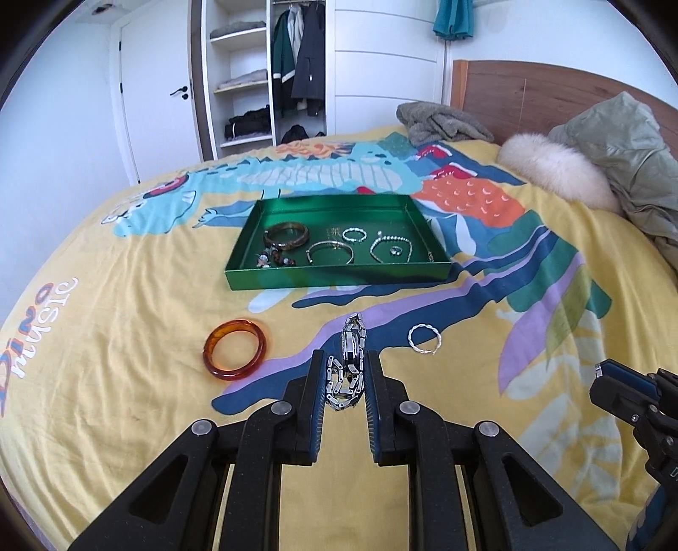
What's the camera depth reading for the grey towel at 441,121? Round it. Reply in plain English. From where the picture was taken, the grey towel at 441,121 is about 0.69 metres away.
Depth order question: does the open wardrobe at 271,76 come after the fluffy cream pillow at 555,169 going away from the camera? True or false? true
What distance is the point at 393,324 from the camera at? Round it. Reply in plain English. The camera's distance to the point at 393,324 comes out to 0.29 metres.
